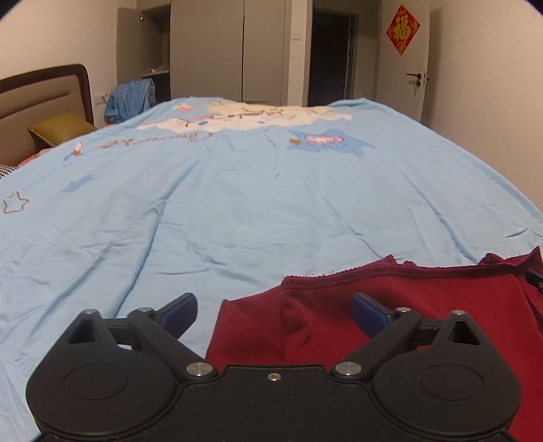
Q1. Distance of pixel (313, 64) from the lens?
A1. 327.7 cm.

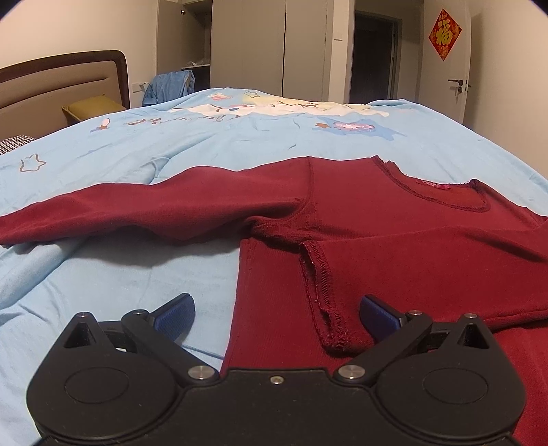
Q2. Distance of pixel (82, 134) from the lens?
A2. 56.9 cm.

